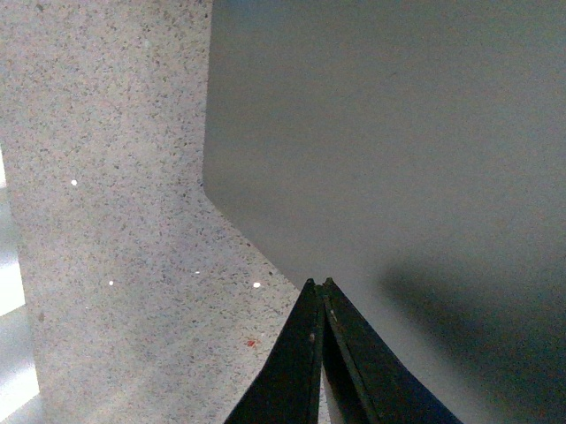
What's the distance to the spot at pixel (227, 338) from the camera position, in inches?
10.8
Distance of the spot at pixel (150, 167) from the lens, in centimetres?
25.8
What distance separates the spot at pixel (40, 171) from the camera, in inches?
12.4
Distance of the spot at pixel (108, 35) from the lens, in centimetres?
24.1
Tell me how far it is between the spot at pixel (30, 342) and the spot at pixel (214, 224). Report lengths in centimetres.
33.2
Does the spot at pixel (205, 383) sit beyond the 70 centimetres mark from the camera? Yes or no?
no
